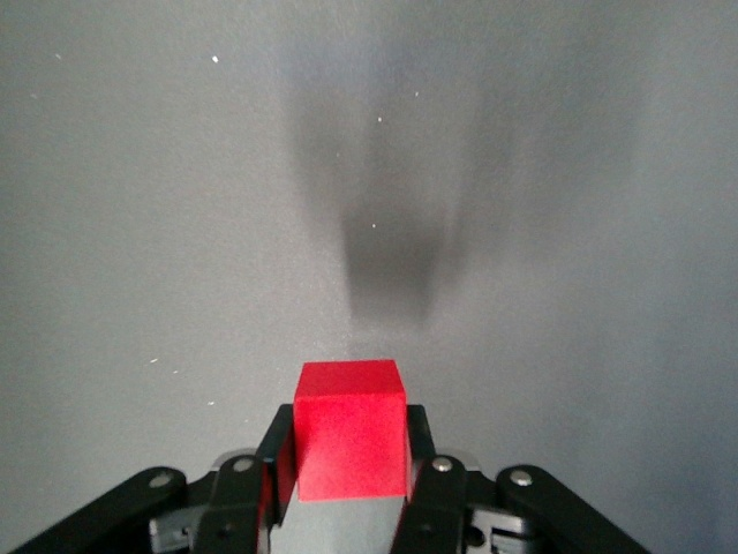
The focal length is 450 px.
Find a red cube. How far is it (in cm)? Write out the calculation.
Pixel: (349, 403)
Endpoints: (348, 361), (353, 497)
Size in pixels = sqrt((353 - 348)^2 + (497 - 361)^2) = 136 px
Physical size ≈ 4.5 cm
Depth = focal length * physical size / size in pixels = 450 * 4.5 / 136 = 14.9 cm
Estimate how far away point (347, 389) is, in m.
0.142
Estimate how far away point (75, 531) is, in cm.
9.2
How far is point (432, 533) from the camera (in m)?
0.085
